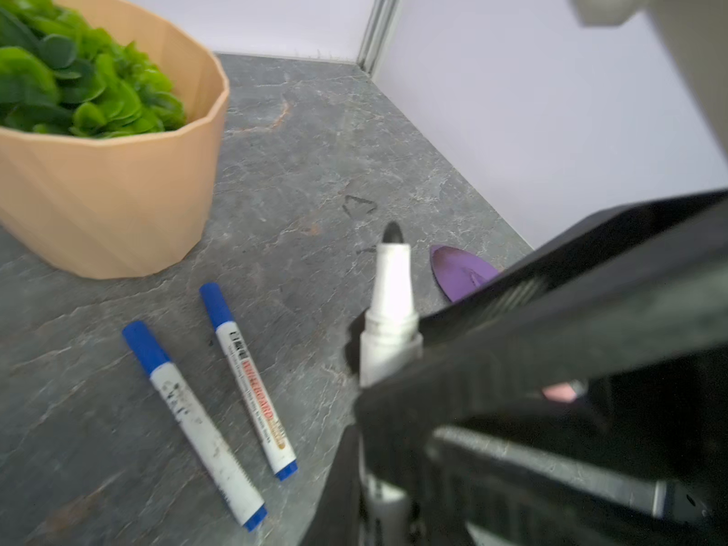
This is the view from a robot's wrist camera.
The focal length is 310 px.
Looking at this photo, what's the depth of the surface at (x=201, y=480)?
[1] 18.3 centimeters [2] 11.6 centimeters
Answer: 1
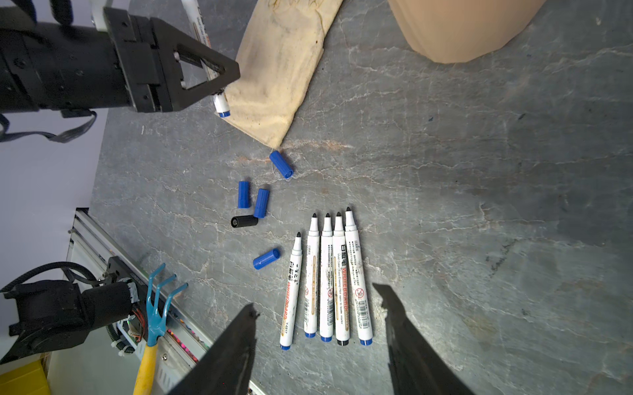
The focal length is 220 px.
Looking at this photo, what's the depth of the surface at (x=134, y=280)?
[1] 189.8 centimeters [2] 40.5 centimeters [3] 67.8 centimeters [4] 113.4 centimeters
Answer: 2
